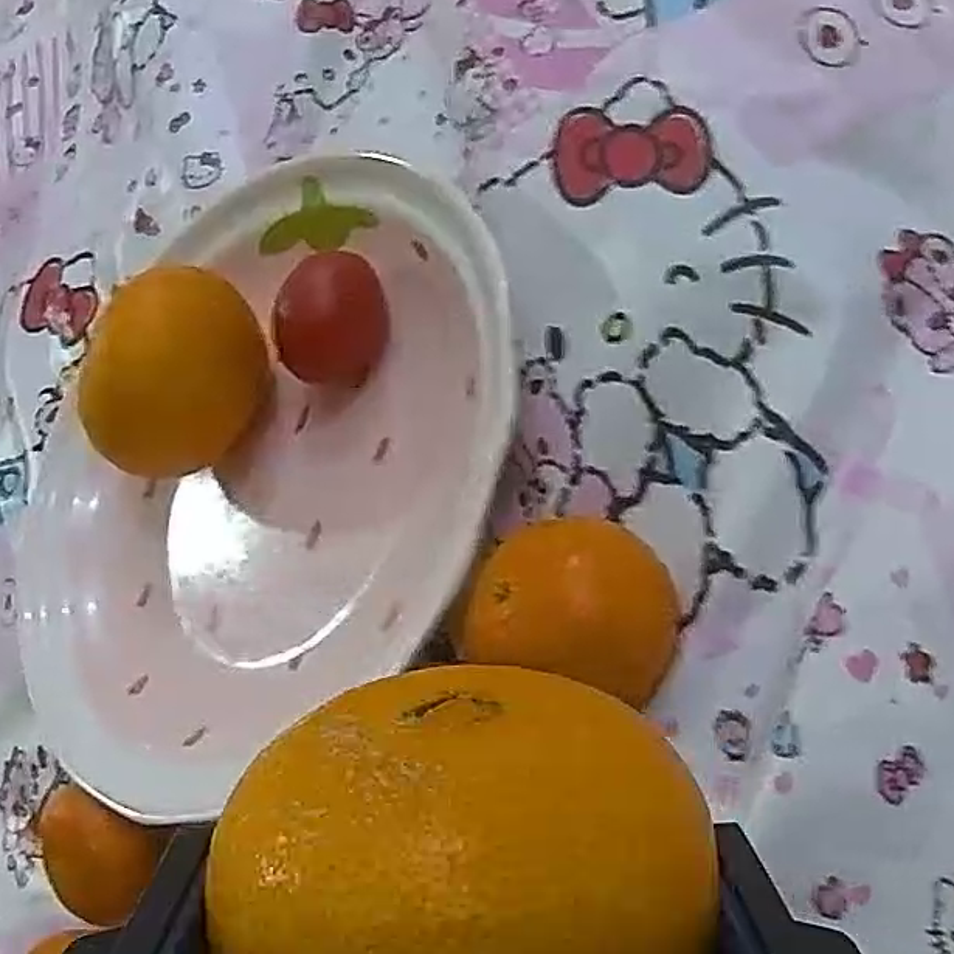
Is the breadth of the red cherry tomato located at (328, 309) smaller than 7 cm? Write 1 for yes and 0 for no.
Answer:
1
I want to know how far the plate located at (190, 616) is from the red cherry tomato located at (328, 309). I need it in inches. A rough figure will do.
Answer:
I'd say 4 in.
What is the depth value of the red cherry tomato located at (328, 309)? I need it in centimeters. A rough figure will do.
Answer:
Estimated at 25 cm.
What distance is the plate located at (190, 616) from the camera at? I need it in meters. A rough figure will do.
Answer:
That's 0.29 m.
